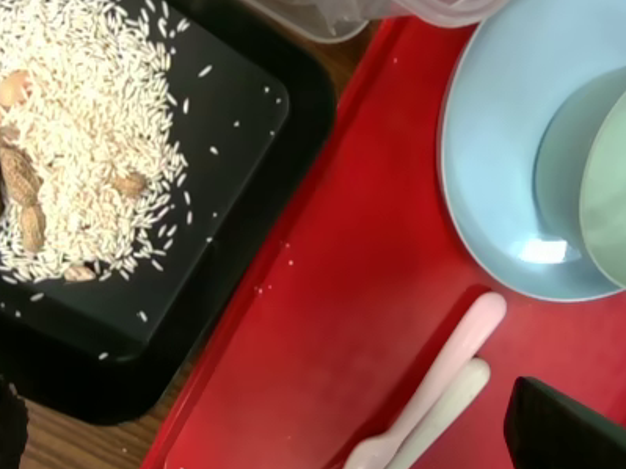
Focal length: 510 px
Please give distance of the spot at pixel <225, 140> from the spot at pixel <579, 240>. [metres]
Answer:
0.189
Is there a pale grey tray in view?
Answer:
no
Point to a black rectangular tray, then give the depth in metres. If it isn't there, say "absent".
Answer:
<232, 176>, 0.245 metres
